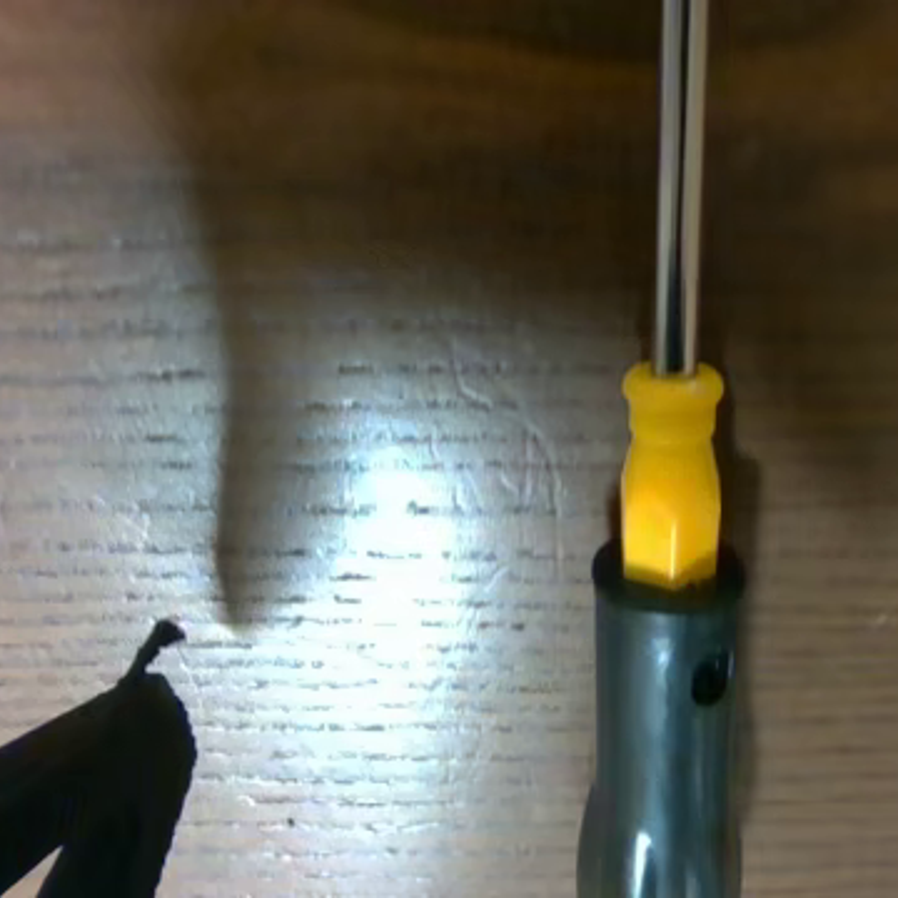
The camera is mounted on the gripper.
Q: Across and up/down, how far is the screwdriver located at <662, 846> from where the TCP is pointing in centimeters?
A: Lining up the fingers on the screwdriver located at <662, 846> means moving them 1.2 cm to the right and 1.8 cm down.
